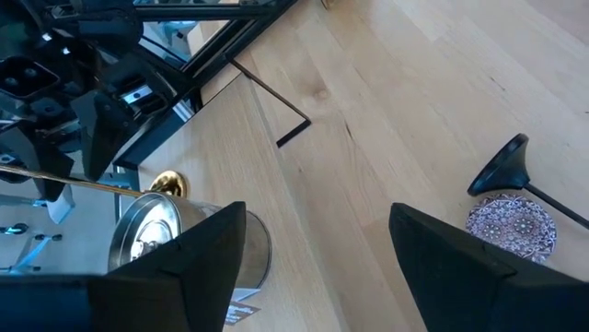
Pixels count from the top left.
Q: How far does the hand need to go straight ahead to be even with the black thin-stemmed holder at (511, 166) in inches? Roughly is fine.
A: 6 inches ahead.
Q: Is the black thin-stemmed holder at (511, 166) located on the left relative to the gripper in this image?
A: nope
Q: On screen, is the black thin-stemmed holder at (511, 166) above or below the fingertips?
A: The black thin-stemmed holder at (511, 166) appears above the fingertips in the 2D image.
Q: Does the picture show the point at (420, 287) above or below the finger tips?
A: In the picture, the point at (420, 287) is below the finger tips.
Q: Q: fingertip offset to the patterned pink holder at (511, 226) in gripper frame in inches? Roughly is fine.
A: Move the gripper 7 inches to the right, 3 inches down and 5 inches forward.
